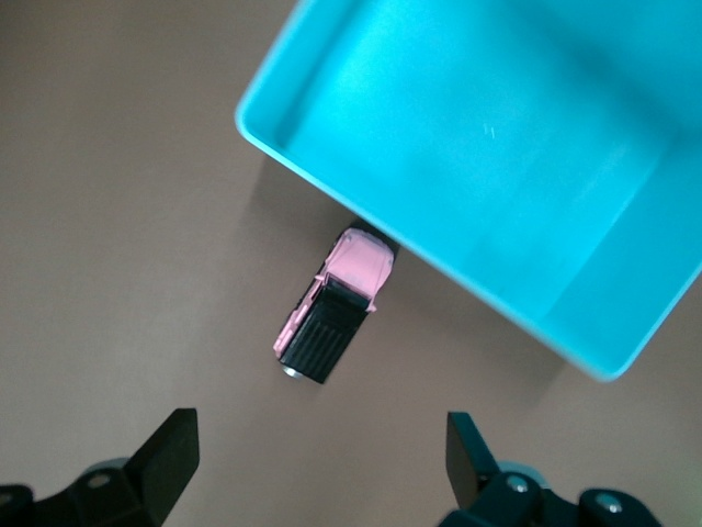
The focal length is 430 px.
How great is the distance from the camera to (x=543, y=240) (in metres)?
0.39

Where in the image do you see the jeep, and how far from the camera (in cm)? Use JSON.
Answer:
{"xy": [331, 309], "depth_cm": 33.8}

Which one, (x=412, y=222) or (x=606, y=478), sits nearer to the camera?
(x=412, y=222)

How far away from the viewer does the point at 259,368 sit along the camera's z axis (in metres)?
0.38

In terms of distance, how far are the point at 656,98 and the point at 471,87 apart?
0.17 metres

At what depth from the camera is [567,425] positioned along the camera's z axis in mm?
422

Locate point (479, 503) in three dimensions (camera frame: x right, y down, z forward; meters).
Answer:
(0.029, 0.055, 0.098)

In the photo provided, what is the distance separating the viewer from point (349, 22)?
1.111ft

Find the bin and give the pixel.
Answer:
[329, 187]

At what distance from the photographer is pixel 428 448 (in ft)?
1.35

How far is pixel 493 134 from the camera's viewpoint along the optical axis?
364 millimetres

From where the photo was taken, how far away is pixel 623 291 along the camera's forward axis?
0.34m

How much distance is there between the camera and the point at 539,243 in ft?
1.27

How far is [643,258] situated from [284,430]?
13.44 inches

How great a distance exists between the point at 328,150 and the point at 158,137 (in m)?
0.14

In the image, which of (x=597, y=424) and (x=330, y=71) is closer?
(x=330, y=71)

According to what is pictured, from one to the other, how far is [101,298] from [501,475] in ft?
1.16

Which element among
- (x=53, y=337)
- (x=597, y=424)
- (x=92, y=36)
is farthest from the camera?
(x=597, y=424)

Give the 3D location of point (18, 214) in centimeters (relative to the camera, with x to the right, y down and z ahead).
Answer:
(-27.0, -4.1, 33.8)
